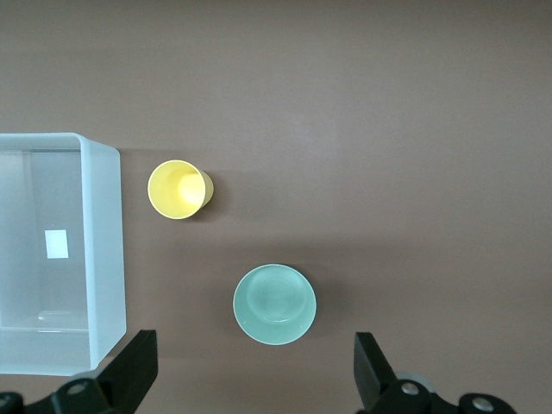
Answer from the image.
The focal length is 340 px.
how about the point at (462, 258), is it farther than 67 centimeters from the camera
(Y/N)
N

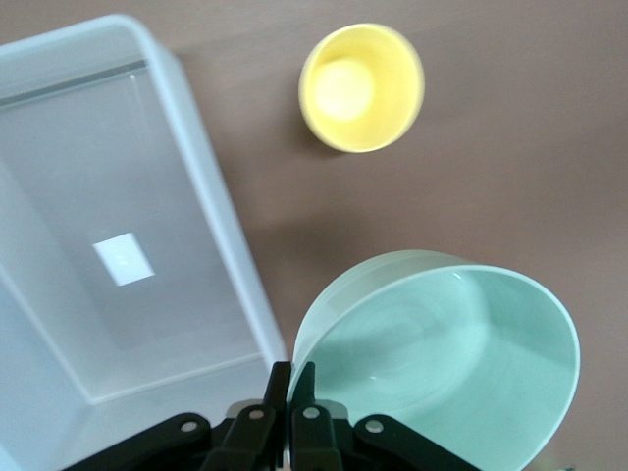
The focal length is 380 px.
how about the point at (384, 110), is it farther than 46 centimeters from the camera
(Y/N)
N

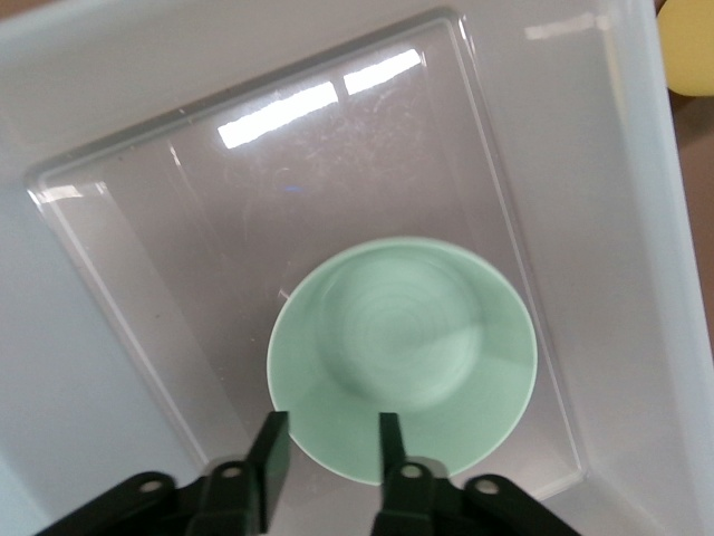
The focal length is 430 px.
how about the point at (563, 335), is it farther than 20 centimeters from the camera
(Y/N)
Y

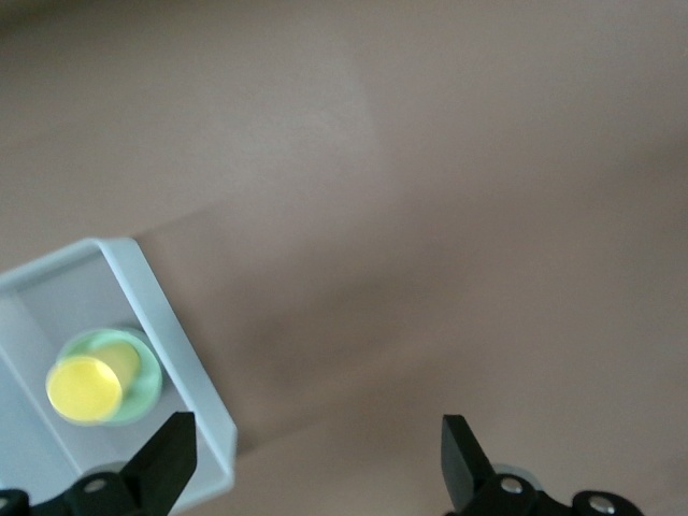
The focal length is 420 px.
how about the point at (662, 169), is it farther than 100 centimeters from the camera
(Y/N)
N

